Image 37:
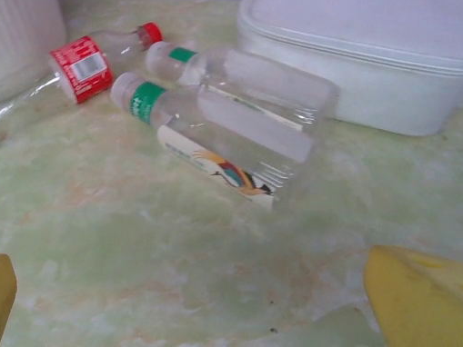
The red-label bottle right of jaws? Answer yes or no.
No.
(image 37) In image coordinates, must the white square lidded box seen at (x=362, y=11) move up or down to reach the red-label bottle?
down
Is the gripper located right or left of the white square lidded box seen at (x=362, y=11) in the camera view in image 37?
left
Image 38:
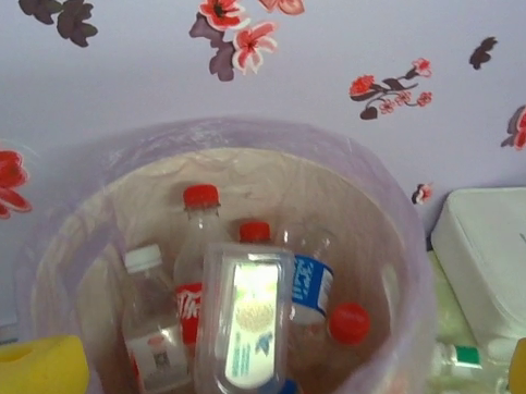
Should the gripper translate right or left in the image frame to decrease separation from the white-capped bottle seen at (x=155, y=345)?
left
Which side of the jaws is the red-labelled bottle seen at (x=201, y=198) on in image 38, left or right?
left
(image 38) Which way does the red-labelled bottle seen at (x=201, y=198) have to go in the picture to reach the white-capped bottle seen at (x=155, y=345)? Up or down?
down
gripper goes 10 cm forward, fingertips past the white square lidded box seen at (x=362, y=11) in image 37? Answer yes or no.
No.
